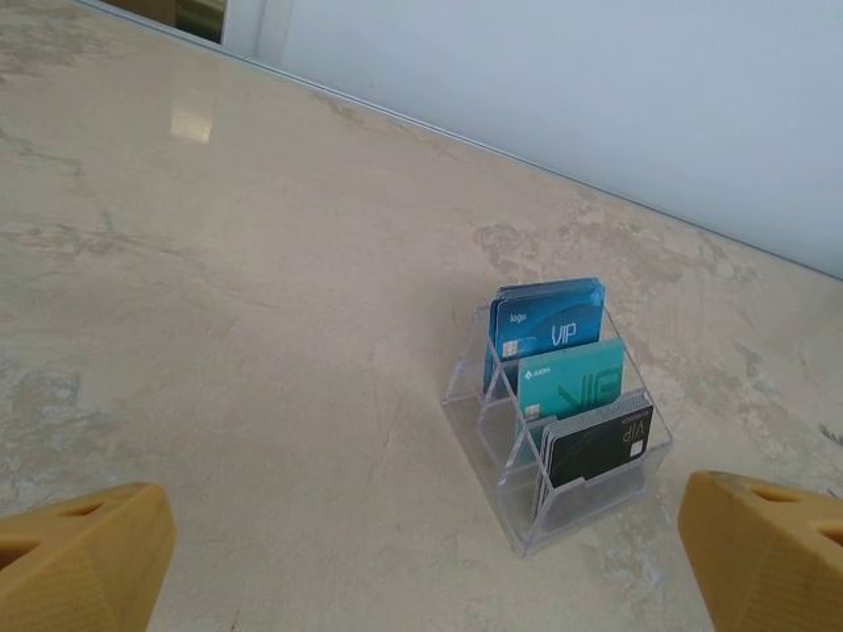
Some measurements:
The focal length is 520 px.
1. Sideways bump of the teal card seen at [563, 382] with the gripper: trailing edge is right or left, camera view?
left
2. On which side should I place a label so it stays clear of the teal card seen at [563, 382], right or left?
left
